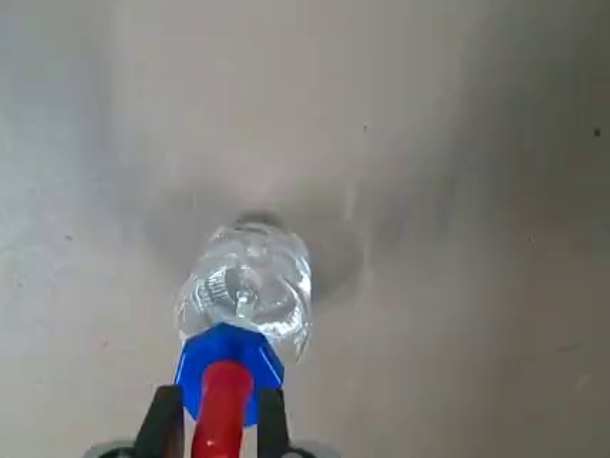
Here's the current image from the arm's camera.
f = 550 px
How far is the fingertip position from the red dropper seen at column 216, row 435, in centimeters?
1.0 cm

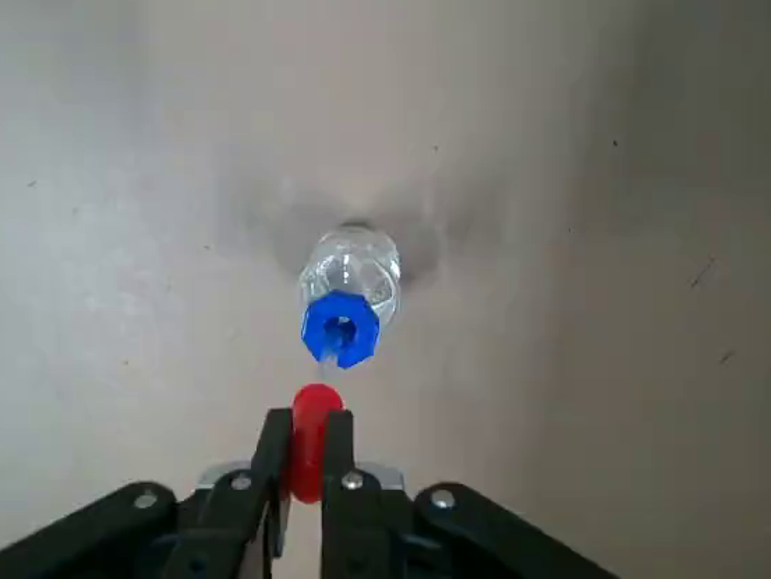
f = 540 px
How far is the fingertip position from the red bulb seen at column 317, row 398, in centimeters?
1.1 cm

